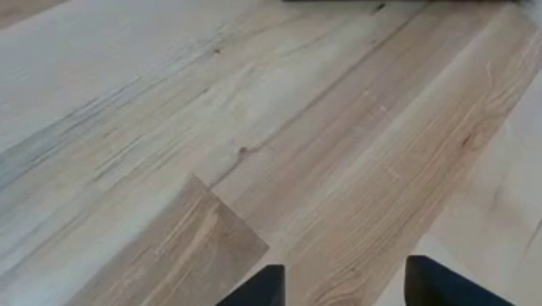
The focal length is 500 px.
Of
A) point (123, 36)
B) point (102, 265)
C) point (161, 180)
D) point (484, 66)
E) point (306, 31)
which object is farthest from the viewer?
point (484, 66)

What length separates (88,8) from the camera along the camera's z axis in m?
0.22

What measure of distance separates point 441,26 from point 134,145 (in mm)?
196

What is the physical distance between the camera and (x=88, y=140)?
0.19 m

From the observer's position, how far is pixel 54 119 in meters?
0.19

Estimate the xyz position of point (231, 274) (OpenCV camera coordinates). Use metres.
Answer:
(-0.014, 0.043, 0.176)

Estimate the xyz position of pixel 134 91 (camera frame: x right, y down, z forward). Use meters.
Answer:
(-0.054, -0.024, 0.204)

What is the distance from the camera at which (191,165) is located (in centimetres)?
19.4

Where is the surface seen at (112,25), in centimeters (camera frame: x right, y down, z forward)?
(-6.6, -5.3, 21.8)

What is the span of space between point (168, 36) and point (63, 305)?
0.12 metres

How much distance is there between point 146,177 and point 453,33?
0.20 m

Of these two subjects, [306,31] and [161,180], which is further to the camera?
[306,31]

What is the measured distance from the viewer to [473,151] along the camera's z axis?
0.25 metres

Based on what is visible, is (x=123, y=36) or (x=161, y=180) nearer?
(x=161, y=180)

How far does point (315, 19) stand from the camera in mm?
261

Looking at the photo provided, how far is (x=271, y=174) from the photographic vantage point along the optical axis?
203 millimetres

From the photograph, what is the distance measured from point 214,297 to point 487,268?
124 millimetres

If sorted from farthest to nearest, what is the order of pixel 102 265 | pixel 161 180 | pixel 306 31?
1. pixel 306 31
2. pixel 161 180
3. pixel 102 265

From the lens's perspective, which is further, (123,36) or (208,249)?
(123,36)

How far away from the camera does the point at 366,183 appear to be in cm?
21.5

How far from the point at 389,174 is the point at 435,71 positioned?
0.08 meters

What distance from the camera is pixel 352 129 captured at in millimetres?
229

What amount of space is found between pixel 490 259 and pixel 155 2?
0.622ft
